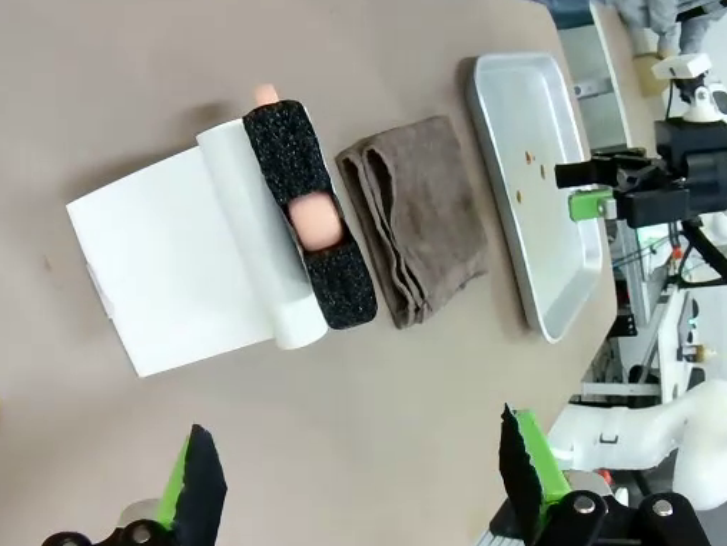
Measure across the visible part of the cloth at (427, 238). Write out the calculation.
True size: about 16.0 cm
Edge pixels: (390, 131), (449, 299)
Size in the image = sqrt((449 - 390)^2 + (299 - 131)^2) = 178 px
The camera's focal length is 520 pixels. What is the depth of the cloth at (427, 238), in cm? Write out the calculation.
Depth = focal length * true size / size in the image = 520 * 16.0 / 178 = 46.7 cm
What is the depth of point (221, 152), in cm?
21.4
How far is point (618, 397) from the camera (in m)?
2.191
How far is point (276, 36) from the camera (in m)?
0.351
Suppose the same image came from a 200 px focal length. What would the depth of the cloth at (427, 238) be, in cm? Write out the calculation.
Depth = focal length * true size / size in the image = 200 * 16.0 / 178 = 18.0 cm
